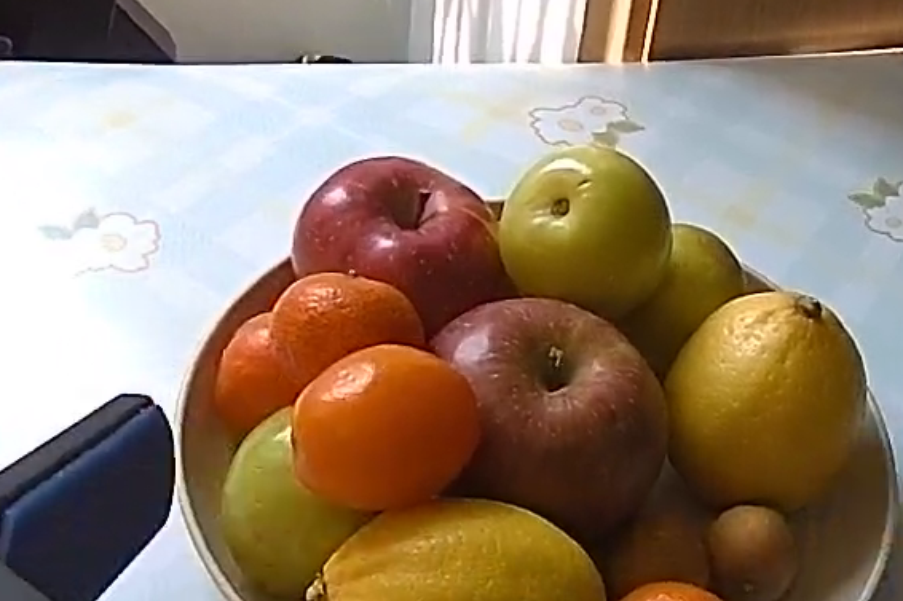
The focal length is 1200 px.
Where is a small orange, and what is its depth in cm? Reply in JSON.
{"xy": [390, 426], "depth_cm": 24.7}
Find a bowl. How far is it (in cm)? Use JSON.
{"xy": [843, 541], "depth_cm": 30.3}
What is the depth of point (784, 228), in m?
0.44
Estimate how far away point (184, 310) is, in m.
0.37
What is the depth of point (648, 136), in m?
0.49
